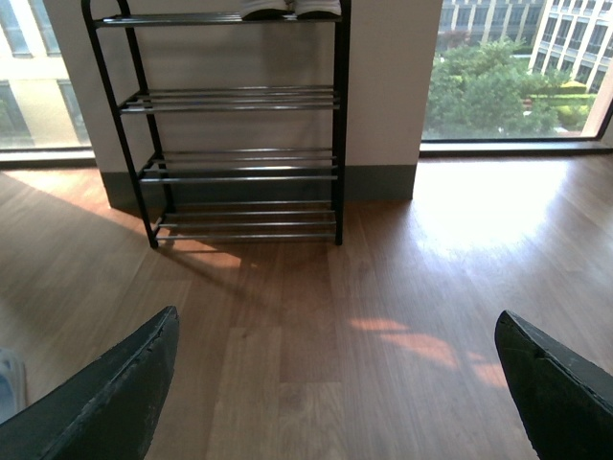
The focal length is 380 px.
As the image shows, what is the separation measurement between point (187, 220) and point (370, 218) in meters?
0.537

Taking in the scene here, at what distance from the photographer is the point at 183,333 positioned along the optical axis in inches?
29.48

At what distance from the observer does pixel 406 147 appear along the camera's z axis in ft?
3.650

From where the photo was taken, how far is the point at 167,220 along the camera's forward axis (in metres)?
1.117

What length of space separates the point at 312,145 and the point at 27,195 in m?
0.971

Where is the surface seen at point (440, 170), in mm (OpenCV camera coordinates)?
(498, -241, 1421)

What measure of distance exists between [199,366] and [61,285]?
1.408 feet

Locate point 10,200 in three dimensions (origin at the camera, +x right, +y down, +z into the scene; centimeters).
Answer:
(-96.3, -11.0, 122.6)

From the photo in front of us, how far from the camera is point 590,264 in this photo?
92.8 centimetres

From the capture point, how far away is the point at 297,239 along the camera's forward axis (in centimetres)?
102.9

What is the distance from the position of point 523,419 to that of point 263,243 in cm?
93.7

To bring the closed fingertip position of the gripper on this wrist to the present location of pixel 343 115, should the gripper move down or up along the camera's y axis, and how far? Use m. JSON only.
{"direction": "up", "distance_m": 0.290}

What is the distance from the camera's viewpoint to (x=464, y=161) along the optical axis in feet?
4.908

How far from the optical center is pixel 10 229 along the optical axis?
3.537 feet

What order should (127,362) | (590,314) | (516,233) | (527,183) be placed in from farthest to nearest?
1. (527,183)
2. (516,233)
3. (590,314)
4. (127,362)

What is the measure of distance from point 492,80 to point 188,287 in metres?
1.359

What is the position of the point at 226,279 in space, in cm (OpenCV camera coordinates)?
(-18.6, 10.4, 88.8)

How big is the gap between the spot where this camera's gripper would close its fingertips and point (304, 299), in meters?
0.736

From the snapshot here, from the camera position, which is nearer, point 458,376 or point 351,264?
point 458,376

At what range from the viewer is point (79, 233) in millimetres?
1060

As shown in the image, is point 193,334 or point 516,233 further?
point 516,233

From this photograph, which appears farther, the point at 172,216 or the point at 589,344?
the point at 172,216

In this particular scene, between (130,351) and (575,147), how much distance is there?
187.2cm

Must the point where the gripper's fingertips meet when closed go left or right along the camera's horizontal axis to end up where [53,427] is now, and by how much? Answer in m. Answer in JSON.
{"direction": "left", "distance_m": 0.048}

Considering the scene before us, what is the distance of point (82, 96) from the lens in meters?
1.024

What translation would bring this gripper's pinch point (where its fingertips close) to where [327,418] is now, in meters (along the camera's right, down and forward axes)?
(0.024, 0.269, 0.503)

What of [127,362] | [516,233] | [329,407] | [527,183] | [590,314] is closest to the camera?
[127,362]
